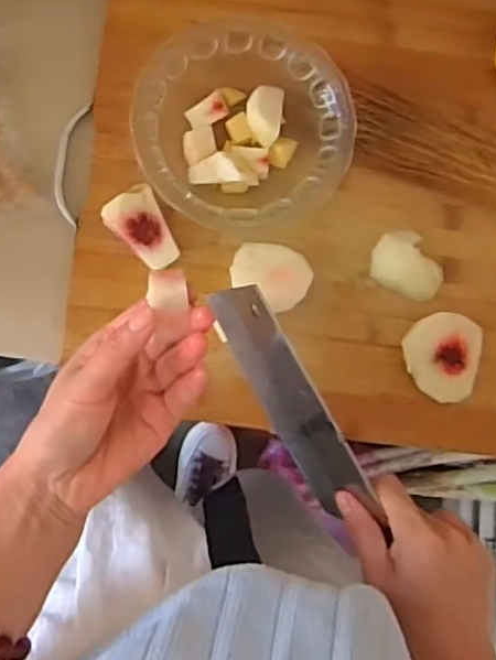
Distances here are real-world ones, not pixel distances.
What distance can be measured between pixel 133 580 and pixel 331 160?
31.5 cm

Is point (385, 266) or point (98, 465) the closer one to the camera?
point (98, 465)

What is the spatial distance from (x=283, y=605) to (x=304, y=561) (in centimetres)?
20.6

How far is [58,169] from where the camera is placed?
0.526m

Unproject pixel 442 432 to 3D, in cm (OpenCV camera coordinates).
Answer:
(14.6, 7.4, 57.6)

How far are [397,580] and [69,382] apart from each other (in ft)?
0.755

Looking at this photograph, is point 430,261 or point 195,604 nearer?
point 195,604

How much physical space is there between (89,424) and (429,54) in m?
0.433

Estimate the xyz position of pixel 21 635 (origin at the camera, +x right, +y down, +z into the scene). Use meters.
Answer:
(-0.113, 0.146, 0.345)

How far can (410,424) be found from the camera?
57.1cm

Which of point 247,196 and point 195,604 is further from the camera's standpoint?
point 247,196

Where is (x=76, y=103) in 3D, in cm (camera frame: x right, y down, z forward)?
(-14.9, -19.9, 55.4)

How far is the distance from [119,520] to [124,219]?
0.214 metres

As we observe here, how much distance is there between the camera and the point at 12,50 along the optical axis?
52.7cm

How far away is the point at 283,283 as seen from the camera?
531 mm

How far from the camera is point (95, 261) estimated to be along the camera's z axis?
527 millimetres

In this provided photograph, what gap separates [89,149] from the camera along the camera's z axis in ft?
1.772

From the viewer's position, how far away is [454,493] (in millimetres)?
1118

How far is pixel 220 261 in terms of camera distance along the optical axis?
545 millimetres

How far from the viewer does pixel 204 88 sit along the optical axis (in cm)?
53.0

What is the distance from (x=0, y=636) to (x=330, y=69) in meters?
0.421
